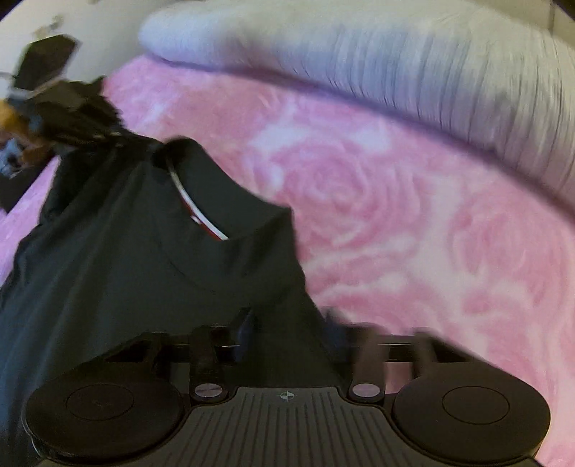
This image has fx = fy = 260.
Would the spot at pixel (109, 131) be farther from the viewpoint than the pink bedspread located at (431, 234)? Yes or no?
yes
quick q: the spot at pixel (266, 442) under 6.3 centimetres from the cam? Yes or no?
yes
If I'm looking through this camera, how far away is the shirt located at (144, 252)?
around 21.2 centimetres
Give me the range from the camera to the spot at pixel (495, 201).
around 18.1 centimetres
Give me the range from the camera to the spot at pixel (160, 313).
around 17.7 centimetres
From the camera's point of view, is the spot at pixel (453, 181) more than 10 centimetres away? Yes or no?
yes
